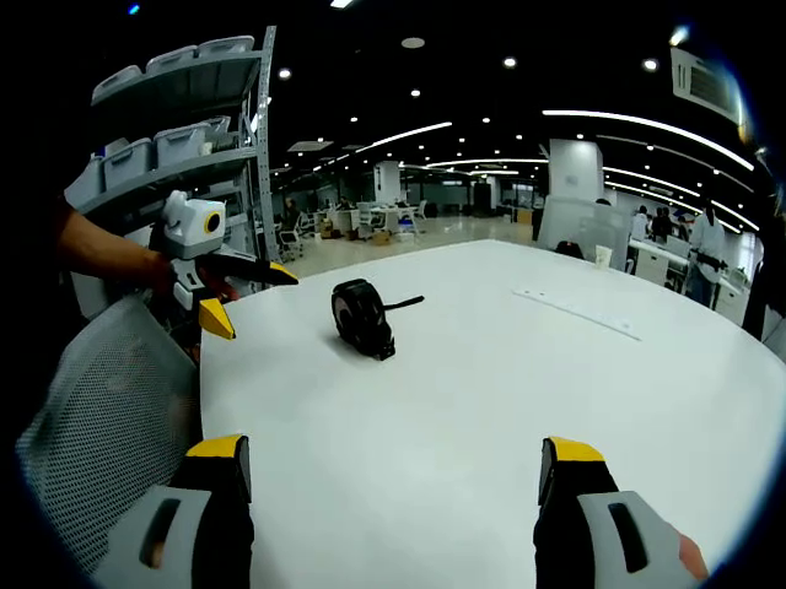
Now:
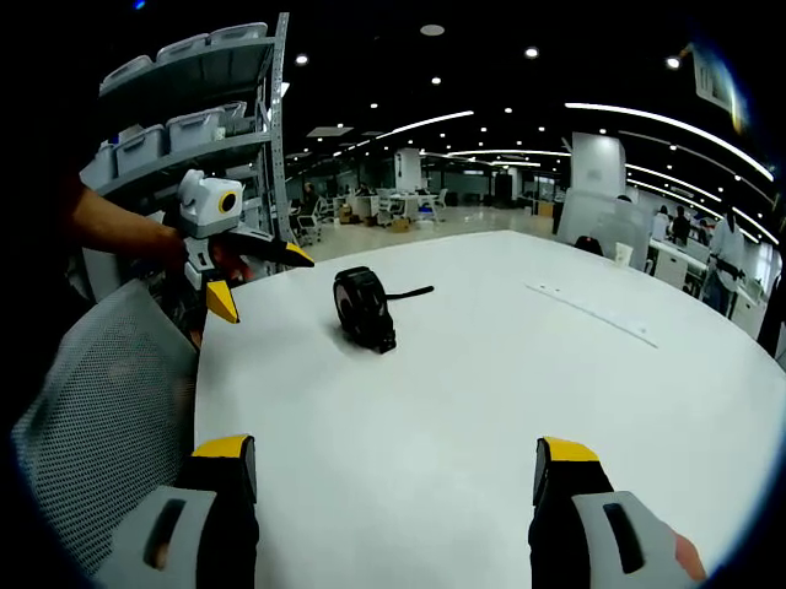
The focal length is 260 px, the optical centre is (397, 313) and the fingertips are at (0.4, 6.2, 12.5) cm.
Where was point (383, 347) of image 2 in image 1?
[383, 354]
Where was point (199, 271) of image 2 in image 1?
[190, 290]
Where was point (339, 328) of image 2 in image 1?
[338, 338]
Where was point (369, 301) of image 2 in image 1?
[368, 310]
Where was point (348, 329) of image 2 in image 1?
[347, 338]
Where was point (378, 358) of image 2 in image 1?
[378, 365]
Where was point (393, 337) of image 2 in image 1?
[392, 344]
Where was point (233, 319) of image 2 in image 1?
[229, 335]
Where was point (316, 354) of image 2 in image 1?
[315, 363]
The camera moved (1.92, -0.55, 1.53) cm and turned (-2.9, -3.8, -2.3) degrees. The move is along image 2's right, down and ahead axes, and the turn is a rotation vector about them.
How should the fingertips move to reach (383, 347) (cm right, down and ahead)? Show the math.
Same point in image 1: (383, 354)
Lens distortion: small
Corrected for the turn = (383, 354) rotated by (2.9, 3.8, 2.3) degrees = (399, 340)
Disparity in x = 399 - 383 = 16 px
Pixels from centre = 399 - 397 = 2 px
Depth = (focal length * move right - pixels from centre * move ahead) / disparity = (260 * 1.92 - 2 * 1.53) / 16 = (499.2 - 3.06) / 16 = 496.14 / 16 = 31.0 cm
Right of the camera = (x - centre x) * depth / focal length = (383 - 397) * 31.0 / 260 = -1.7 cm
Down from the camera = (y - centre y) * depth / focal length = (347 - 313) * 31.0 / 260 = 4.1 cm
Offset = (right, down, depth) - fingertips = (-1.7, 4.1, 31.0) - (0.4, 6.2, 12.5) = (-2.1, -2.1, 18.5) cm
Between the fingers? no
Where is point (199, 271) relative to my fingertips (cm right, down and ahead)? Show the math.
Same point in image 1: (190, 290)
Lens distortion: too large to triangulate
Depth by eye: about 21.0 cm
Right of the camera: about -20.5 cm
Down from the camera: about -4.3 cm
Offset = (right, down, depth) - fingertips = (-20.5, -4.3, 21.0) - (0.4, 6.2, 12.5) = (-20.9, -10.5, 8.5) cm
Between the fingers? no
